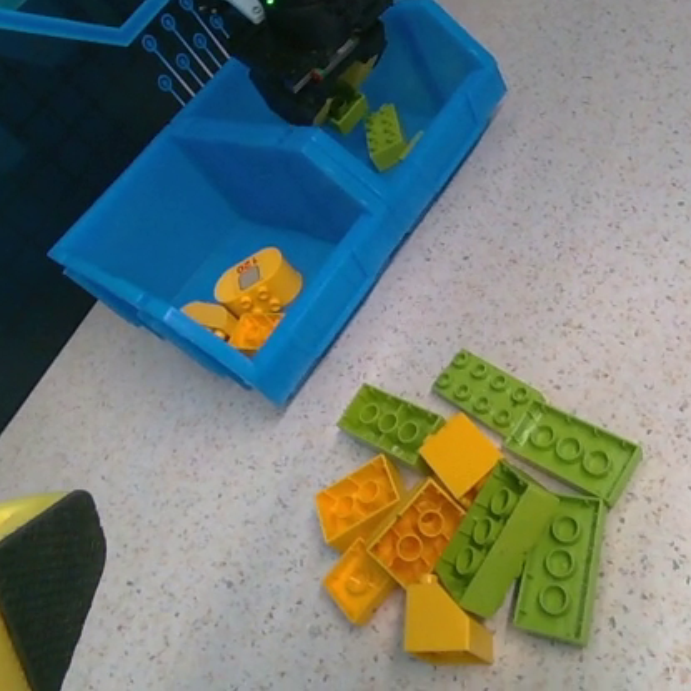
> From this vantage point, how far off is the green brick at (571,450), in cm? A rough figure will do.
Close to 33 cm.
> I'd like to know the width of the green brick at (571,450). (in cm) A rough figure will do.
Looks like 3 cm.
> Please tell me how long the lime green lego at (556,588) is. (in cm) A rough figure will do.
close to 6 cm
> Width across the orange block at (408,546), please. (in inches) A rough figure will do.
Best guess: 1 in.
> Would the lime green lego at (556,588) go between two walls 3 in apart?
yes
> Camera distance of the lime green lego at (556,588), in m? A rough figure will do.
Approximately 0.29 m.
